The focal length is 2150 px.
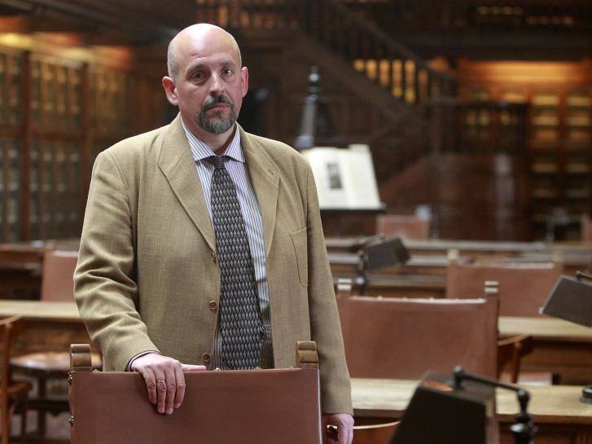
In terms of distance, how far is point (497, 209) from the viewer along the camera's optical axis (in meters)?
28.7

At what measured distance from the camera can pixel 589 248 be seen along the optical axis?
57.9 feet

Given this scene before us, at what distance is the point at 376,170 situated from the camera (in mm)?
28939

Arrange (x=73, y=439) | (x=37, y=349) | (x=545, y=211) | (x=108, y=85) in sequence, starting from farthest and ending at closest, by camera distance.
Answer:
(x=545, y=211) > (x=108, y=85) > (x=37, y=349) > (x=73, y=439)

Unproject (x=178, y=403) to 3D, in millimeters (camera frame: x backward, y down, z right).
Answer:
(-4273, 361, -233)

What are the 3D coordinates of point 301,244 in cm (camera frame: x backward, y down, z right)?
(-510, 5, 1)

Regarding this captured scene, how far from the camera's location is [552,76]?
34.0m

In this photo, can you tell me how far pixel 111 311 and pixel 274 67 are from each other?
2670cm

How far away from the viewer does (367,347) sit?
810 cm

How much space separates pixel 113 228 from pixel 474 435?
2.09 m

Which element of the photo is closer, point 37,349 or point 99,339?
point 99,339

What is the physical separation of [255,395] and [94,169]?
2.92ft

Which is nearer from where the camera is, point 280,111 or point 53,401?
point 53,401

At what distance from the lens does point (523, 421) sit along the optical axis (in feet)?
9.91

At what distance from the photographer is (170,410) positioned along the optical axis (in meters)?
4.27

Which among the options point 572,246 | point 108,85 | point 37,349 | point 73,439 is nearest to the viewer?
point 73,439

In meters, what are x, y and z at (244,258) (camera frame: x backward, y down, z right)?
(-4.91, 0.08, -0.12)

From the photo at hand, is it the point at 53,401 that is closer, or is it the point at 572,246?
the point at 53,401

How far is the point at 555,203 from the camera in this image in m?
34.4

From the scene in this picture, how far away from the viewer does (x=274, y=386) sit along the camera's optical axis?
4379mm

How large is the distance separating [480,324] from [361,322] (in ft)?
1.62

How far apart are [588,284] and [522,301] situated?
13.4ft

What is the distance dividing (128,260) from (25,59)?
62.1 ft
